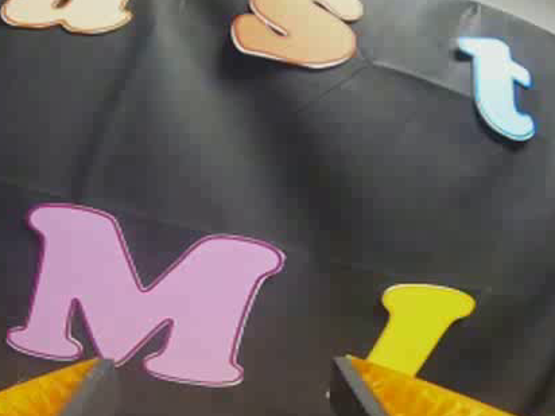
Q1. How far is the surface at [430, 108] from me, looking through this camera (cm)?
A1. I'd estimate 78.5 centimeters.

Q2. depth from camera for the surface at [404, 286]
(Unit: cm)
A2. Looks like 72.8 centimeters.

Q3. Estimate the distance that separates the surface at [453, 349] and the surface at [500, 360]. (Unit: cm)
A3. My estimate is 15.3 centimeters.

Q4. Check whether the distance from the camera to the surface at [500, 360] is below 200 centimeters. Reply YES or NO.
A4. YES.

Q5. The surface at [14, 137] — depth (cm)?
A5. It's roughly 59.8 centimeters from the lens.

